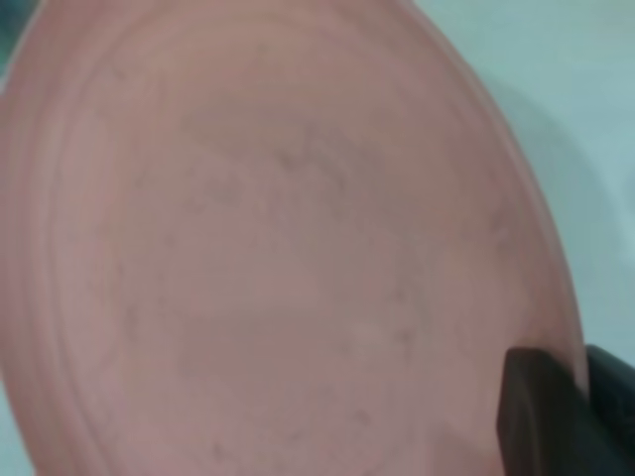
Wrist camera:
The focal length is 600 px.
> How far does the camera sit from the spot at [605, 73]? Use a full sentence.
The camera sees the spot at [605, 73] at a depth of 264 millimetres.
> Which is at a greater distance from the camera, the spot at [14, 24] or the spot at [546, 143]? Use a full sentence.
As for the spot at [14, 24] and the spot at [546, 143], the farther away is the spot at [14, 24].
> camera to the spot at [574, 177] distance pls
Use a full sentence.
The distance from the camera to the spot at [574, 177] is 272 millimetres.
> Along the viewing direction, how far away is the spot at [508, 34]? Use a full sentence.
The estimated depth of the spot at [508, 34] from the camera is 279 millimetres.
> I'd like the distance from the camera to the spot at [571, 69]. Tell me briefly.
The spot at [571, 69] is at a depth of 270 millimetres.
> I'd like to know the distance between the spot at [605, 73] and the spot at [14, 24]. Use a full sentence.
Taking depth into account, the spot at [605, 73] and the spot at [14, 24] are 360 millimetres apart.
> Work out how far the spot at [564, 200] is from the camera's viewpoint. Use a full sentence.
The spot at [564, 200] lies at roughly 274 millimetres from the camera.
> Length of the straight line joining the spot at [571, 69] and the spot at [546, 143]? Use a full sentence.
The spot at [546, 143] lies at a distance from the spot at [571, 69] of about 33 millimetres.
